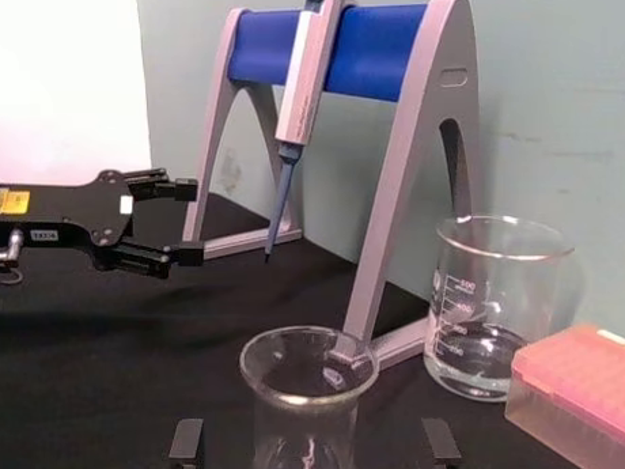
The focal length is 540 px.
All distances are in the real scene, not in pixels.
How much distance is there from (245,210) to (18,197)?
455mm

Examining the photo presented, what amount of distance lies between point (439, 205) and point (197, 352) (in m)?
0.263

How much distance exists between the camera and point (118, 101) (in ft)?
3.401

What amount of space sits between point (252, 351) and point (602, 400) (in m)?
0.247

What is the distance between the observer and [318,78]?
0.436m

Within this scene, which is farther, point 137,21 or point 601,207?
point 137,21

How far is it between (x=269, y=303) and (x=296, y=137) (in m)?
0.169

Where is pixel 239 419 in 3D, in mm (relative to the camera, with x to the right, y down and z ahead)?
(-50, 127, 357)

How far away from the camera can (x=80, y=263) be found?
59.6 cm

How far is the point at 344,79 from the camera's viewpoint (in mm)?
432

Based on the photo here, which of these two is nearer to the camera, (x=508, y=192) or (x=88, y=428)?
(x=88, y=428)

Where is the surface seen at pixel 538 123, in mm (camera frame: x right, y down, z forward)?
(173, -85, 423)

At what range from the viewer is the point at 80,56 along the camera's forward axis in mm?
976

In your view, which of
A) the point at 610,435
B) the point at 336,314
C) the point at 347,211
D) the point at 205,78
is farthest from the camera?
the point at 205,78

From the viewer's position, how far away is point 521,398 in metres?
0.359

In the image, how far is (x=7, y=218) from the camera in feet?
1.156

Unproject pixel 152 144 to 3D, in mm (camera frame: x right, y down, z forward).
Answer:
(-326, -183, 1089)

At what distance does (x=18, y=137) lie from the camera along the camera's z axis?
96.1 cm

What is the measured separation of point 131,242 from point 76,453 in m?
0.140

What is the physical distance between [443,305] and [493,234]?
0.262 feet

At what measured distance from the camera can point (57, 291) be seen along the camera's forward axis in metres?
0.528

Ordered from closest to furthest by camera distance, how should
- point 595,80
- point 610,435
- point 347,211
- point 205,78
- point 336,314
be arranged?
point 610,435 → point 595,80 → point 336,314 → point 347,211 → point 205,78

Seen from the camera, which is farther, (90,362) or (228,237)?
(228,237)
